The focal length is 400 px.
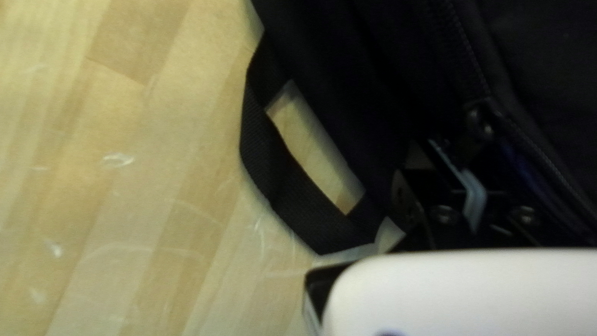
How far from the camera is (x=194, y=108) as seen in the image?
0.592 feet

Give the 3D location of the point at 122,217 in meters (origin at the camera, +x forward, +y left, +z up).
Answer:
(0.169, 0.077, -0.022)

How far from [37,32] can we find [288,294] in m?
0.17

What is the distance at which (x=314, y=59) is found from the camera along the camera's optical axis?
186 mm

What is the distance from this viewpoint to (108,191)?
0.17 m

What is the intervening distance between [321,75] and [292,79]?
0.02m

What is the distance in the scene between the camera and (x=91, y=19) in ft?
0.51

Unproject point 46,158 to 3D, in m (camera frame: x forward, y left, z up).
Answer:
(0.152, 0.100, 0.004)

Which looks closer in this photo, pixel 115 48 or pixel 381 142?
pixel 115 48

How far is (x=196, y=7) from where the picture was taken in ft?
0.58

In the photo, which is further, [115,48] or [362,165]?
[362,165]

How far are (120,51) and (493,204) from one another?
15.3 centimetres

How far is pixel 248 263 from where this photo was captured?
203mm

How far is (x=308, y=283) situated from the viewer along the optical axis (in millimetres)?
108

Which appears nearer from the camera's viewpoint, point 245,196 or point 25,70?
point 25,70

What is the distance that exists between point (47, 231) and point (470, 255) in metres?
0.15

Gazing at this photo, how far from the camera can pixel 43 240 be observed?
0.507 feet
